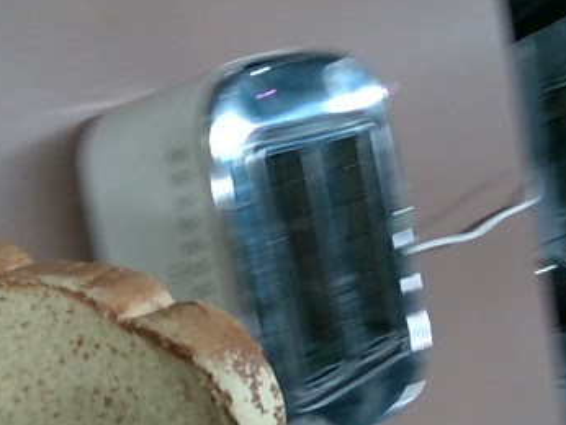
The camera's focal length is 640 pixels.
> Is the bread at pixel 87,388 nearer than 10 cm to the camera or not? Yes or no?
no
> Tell which is farther away: point 471,350 or point 238,133.
point 471,350
> Work out how far the bread at pixel 87,388 is from point 471,350. Report lengths in centimeters. Roughly is fine. Leave out the unit.
72
> Between point 238,133 and point 372,64, what's the distance? Report lengths in centimeters. Roughly is fine. Leave out the unit.
40
> From the camera's point of view, which is nearer: point 51,76 or point 452,357?
point 51,76
